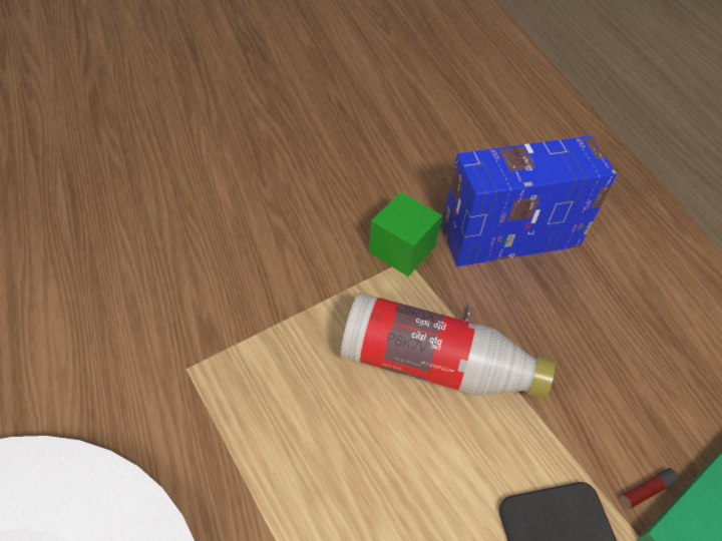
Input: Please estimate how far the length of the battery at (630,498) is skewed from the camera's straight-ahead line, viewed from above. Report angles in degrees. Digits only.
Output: 61
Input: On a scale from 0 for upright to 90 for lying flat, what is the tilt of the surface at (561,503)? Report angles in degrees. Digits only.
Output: 90
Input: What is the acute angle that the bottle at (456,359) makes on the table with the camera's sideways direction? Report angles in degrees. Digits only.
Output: 17
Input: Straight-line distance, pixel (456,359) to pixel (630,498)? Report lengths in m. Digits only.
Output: 0.15
